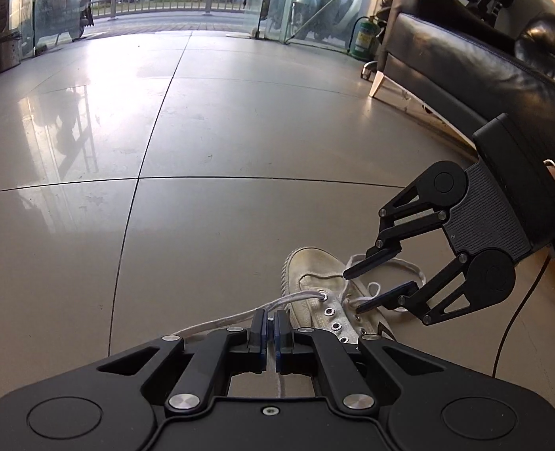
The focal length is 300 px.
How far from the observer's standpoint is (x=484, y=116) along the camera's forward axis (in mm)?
578

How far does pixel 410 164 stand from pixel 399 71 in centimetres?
46.7

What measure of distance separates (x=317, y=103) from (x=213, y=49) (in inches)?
31.96

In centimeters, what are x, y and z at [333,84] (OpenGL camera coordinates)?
(21.9, 55.7, -106.4)

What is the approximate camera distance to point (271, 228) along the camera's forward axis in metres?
0.402

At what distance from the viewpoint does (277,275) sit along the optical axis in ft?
1.131

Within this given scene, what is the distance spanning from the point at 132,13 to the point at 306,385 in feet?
13.507

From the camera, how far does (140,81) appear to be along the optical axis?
79.3 cm

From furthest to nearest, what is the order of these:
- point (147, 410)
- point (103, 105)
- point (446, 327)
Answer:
point (103, 105) > point (446, 327) > point (147, 410)

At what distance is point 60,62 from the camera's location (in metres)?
1.053

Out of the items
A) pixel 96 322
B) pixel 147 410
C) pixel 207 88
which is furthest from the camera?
pixel 207 88

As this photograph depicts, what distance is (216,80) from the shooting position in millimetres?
851

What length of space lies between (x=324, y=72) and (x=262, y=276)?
46.61 inches

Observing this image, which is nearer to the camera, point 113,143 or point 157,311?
point 157,311

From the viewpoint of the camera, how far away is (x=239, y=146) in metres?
0.553

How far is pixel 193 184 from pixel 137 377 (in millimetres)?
401

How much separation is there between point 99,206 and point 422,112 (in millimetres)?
1229

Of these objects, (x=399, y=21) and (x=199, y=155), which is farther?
(x=399, y=21)

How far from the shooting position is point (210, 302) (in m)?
0.300

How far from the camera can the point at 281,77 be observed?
992mm

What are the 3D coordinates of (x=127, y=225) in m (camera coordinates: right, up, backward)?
(-0.197, 0.002, -0.356)

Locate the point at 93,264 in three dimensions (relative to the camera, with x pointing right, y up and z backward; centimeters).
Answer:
(-21.8, -4.3, -30.2)

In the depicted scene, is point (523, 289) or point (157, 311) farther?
point (523, 289)
